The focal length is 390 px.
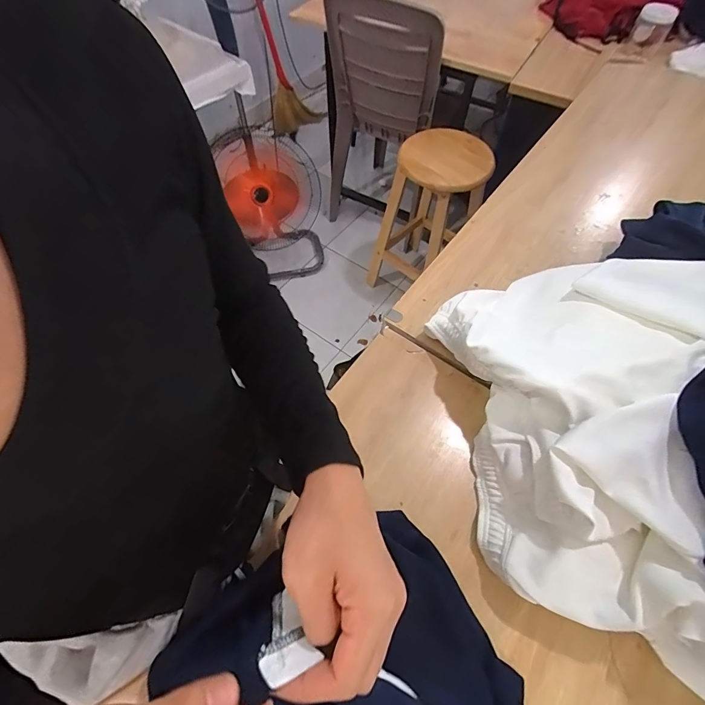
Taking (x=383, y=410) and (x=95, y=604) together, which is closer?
(x=95, y=604)

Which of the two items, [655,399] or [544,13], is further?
[544,13]

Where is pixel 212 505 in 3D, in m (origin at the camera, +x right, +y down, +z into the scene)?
(-0.133, 0.145, 0.367)

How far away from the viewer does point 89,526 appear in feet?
1.070

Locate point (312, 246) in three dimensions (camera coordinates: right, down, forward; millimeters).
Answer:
(-200, -526, 1928)

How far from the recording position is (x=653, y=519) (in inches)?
14.87

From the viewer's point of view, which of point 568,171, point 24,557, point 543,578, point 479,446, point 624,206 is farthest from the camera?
point 568,171

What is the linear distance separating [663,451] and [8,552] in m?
0.603

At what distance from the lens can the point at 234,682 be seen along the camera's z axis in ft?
0.742

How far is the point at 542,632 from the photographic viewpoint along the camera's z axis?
43.8cm

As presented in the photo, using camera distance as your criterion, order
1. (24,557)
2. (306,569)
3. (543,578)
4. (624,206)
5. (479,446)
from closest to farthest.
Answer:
(306,569) < (24,557) < (543,578) < (479,446) < (624,206)

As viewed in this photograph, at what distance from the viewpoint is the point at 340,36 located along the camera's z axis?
1.376 m

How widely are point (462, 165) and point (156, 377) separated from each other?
3.903 ft

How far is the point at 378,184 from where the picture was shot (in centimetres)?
231.0

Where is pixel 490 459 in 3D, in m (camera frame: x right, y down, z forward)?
(0.179, 0.140, 0.504)

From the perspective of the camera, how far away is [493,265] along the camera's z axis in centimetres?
75.1

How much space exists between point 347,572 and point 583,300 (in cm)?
50.2

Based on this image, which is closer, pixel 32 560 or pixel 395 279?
pixel 32 560

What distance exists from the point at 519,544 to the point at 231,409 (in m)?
0.348

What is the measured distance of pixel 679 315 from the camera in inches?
18.90

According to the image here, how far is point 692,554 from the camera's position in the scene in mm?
357

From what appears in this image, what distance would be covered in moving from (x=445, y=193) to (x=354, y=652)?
1237 mm

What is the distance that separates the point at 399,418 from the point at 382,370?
0.079 meters
